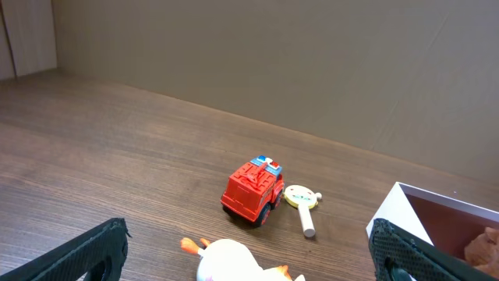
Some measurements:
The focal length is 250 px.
end effector lateral offset to the red toy @ column 255, row 186	0.6 cm to the right
tool tip to the red toy @ column 255, row 186 along axis	17.4 cm
